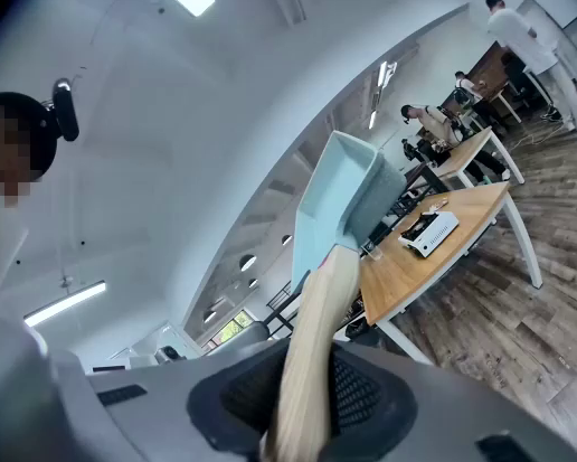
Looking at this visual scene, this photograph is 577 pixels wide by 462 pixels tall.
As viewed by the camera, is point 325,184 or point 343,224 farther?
point 325,184

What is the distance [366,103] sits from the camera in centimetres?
458.6

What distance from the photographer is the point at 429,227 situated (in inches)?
26.57

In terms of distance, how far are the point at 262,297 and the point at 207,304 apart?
269.3 cm

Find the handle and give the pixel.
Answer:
(310, 342)

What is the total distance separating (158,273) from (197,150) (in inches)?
91.64

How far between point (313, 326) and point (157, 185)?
3.21m

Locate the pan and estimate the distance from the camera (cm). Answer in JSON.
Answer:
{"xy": [337, 203], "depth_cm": 22.3}

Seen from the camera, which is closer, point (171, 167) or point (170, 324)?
point (171, 167)

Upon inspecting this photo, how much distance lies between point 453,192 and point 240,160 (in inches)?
82.44

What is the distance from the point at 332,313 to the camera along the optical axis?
8.3cm

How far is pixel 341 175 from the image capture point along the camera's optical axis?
23.0 centimetres

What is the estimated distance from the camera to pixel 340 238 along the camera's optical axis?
0.11 m

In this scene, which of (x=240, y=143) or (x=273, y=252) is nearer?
(x=240, y=143)

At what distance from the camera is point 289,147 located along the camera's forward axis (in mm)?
1749

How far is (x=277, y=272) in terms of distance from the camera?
710.8 centimetres

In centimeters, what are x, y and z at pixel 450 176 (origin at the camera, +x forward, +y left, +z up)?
(121.7, -156.5, 60.2)

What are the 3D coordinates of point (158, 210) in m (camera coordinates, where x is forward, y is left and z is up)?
(2.462, 2.125, 0.371)

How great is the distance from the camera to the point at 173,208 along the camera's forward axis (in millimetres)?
2378
